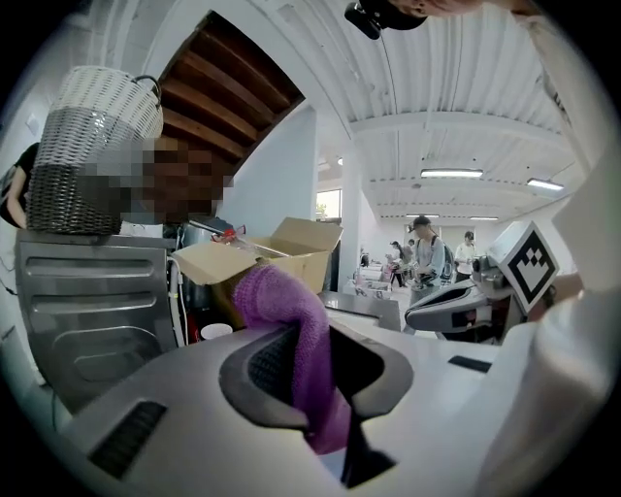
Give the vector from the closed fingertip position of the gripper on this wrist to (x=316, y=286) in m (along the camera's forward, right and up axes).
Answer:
(0.785, 0.029, -0.195)

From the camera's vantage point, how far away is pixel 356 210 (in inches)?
73.96

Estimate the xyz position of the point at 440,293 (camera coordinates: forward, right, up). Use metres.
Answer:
(0.165, 0.186, -0.067)

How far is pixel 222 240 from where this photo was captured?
75.6cm

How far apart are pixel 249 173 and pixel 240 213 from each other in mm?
527

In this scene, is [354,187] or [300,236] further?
[354,187]

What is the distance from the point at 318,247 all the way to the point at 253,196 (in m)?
1.098

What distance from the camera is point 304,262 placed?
2.390 feet

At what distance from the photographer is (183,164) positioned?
1.259 metres

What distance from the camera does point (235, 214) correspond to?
5.775ft

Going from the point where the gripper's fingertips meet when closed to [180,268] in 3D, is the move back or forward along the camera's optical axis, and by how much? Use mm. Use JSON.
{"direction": "forward", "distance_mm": 303}

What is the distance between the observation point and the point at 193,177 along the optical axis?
1406 millimetres

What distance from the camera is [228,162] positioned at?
5.165ft

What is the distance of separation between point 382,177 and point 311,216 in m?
2.726

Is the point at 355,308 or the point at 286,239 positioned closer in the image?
the point at 355,308

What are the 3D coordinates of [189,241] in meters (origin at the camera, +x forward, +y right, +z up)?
(1.095, -1.088, 0.054)

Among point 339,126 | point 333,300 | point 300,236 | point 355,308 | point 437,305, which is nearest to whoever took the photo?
point 437,305

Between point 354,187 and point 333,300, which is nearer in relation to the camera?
point 333,300

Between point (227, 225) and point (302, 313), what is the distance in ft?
5.113

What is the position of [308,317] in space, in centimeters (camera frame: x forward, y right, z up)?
(8.3, -0.2, -4.3)

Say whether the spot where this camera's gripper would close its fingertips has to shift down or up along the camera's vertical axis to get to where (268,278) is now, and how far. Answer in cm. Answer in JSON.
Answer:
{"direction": "up", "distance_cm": 3.0}

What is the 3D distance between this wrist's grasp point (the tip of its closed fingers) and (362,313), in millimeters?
633

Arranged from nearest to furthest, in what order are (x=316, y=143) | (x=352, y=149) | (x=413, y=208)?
(x=316, y=143)
(x=352, y=149)
(x=413, y=208)

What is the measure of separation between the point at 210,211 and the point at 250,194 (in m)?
0.912

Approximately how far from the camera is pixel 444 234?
397.2 centimetres

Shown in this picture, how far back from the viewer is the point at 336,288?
6.366ft

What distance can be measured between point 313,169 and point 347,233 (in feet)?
3.201
